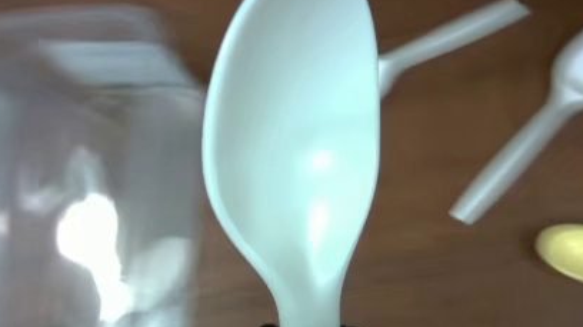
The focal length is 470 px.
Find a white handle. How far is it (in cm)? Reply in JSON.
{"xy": [505, 169], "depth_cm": 31.1}
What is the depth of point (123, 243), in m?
0.350
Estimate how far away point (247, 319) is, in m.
0.323
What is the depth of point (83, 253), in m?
0.354
